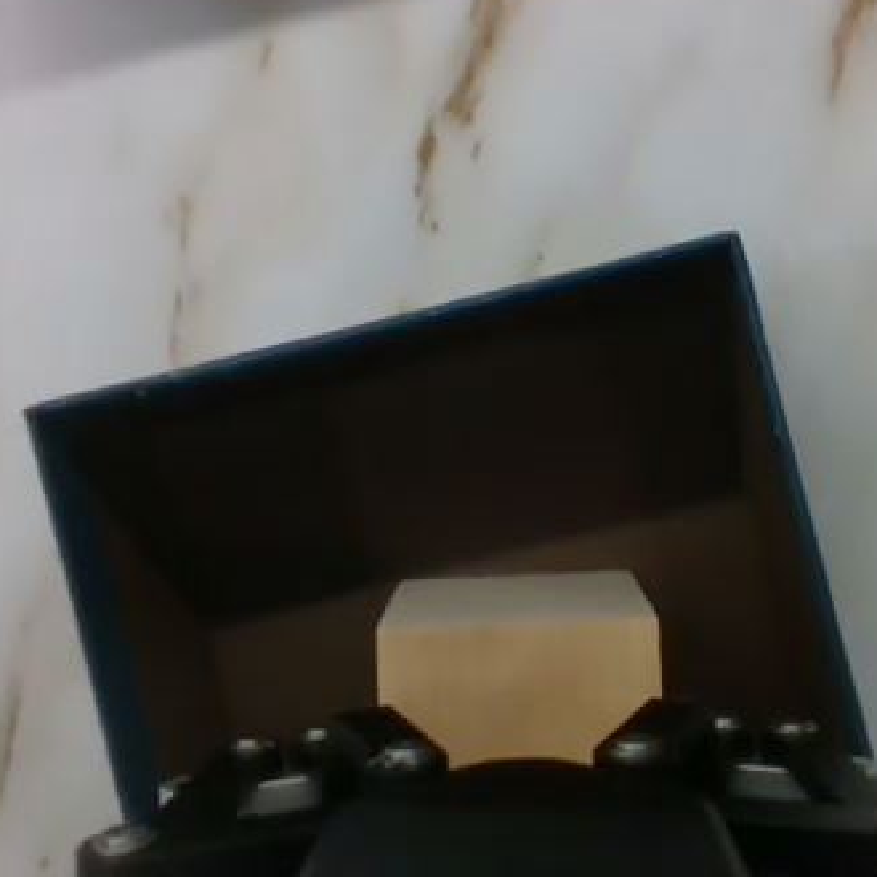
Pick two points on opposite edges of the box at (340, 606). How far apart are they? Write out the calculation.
True size ≈ 14.5 cm
Endpoints: (90, 669), (802, 492)
Apparent size = √((802 − 90)² + (669 − 492)²) = 734 px
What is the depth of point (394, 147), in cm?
30.8
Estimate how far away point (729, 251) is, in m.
0.241
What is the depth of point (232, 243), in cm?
30.8
